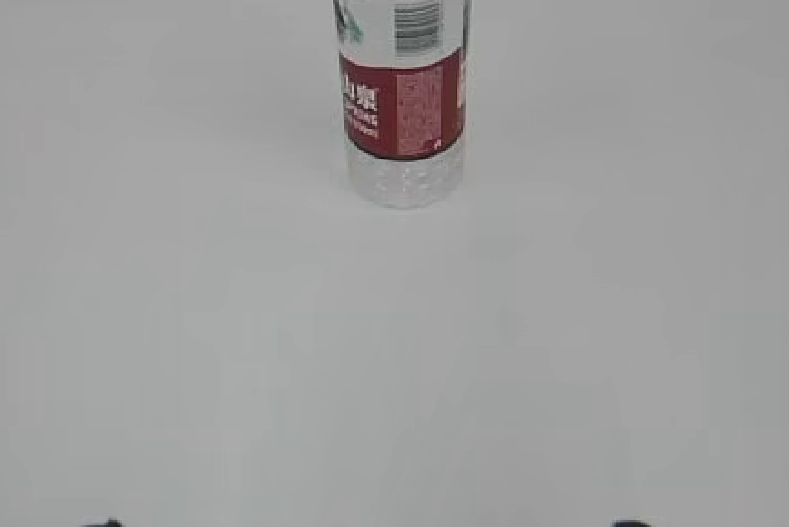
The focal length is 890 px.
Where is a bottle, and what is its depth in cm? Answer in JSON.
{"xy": [401, 11], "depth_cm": 39.1}
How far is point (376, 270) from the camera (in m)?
0.458
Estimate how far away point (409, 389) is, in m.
0.408
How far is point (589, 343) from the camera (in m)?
0.419
